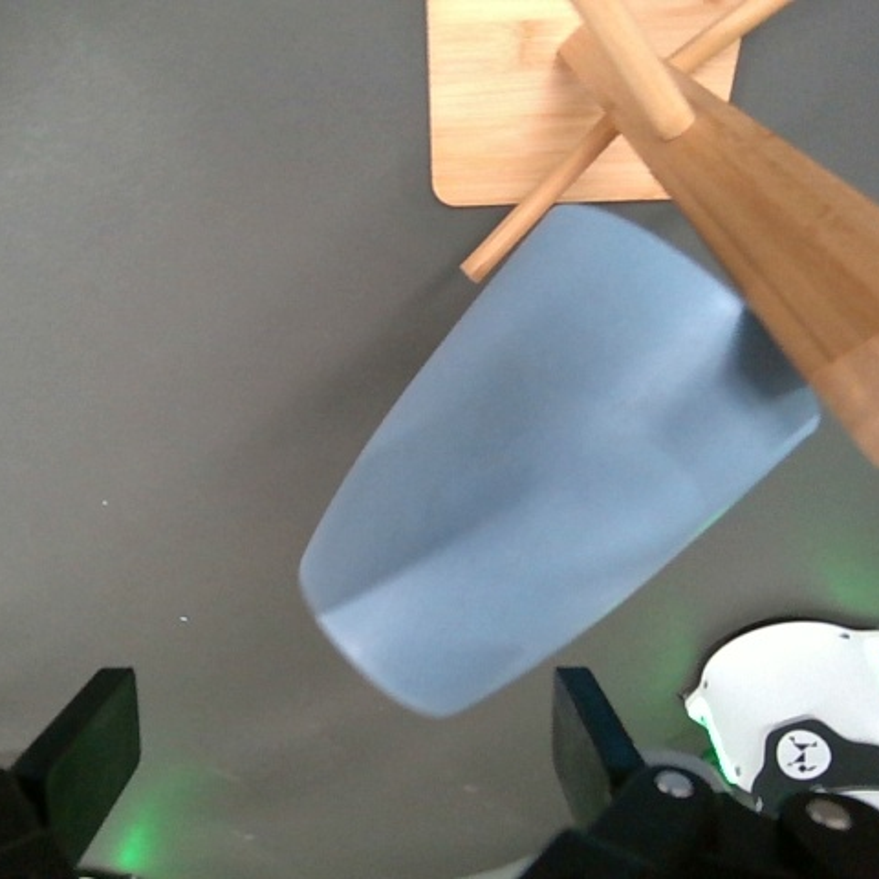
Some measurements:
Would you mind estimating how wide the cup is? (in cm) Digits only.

6.9

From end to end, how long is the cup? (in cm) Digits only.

10.7

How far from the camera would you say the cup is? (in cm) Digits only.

13.8

